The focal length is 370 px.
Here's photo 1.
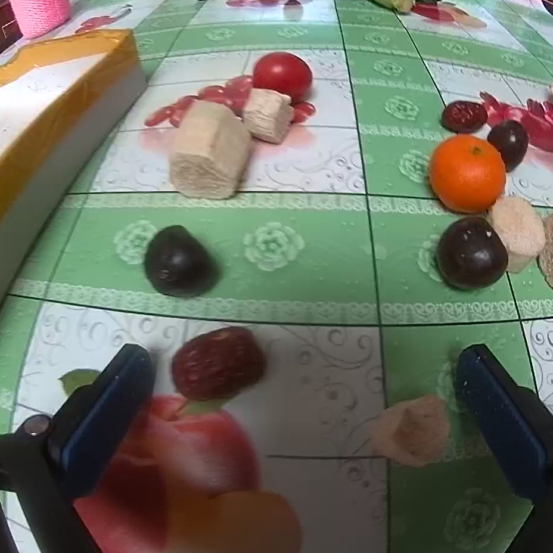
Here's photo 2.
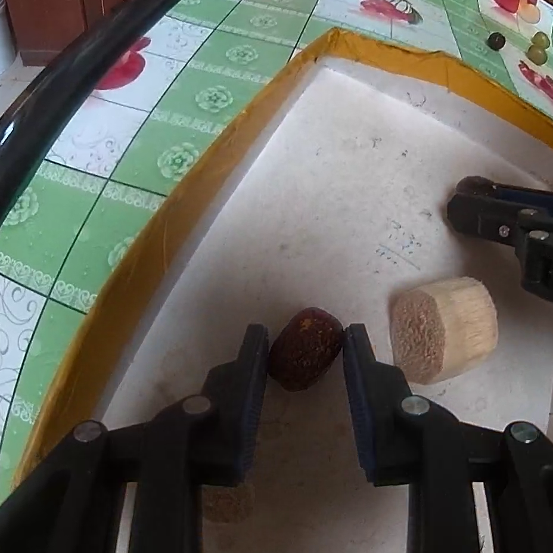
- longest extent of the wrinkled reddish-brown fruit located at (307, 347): 3.0 cm.
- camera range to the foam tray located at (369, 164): 18.1 cm.
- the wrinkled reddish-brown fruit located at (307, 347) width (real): 2.1 cm.
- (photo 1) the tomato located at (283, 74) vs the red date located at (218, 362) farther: The tomato.
